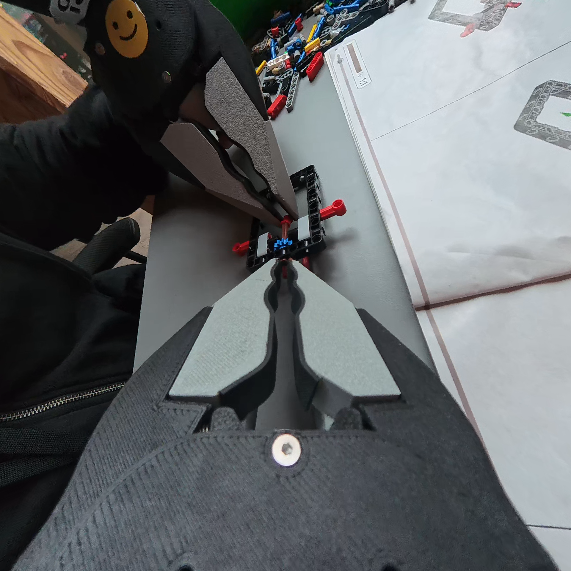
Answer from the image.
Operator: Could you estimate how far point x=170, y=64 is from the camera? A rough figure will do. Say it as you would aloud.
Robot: fourteen centimetres
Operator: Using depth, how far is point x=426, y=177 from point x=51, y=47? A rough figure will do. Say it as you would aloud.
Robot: four hundred sixty-six centimetres
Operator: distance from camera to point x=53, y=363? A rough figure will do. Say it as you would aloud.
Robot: twenty-three centimetres
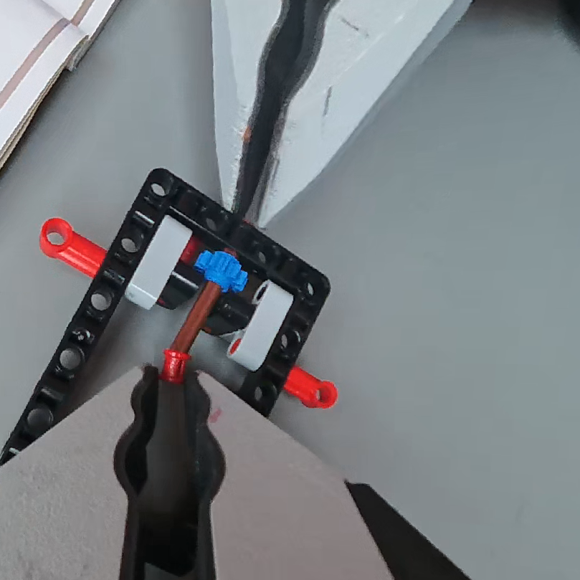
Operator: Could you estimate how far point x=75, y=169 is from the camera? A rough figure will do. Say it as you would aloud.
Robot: seventeen centimetres
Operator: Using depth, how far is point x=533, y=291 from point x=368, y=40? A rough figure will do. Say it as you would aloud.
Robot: fifteen centimetres
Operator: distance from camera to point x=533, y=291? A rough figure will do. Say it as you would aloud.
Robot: twenty-six centimetres
